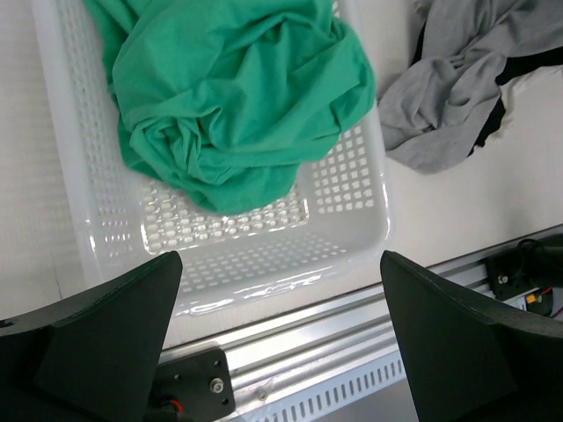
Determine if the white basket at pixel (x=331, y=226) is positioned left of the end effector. no
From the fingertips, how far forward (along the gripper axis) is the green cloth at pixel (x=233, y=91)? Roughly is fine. 17cm.
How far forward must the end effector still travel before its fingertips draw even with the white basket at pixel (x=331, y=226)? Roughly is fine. About 15cm, forward only.
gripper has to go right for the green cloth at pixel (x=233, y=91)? no
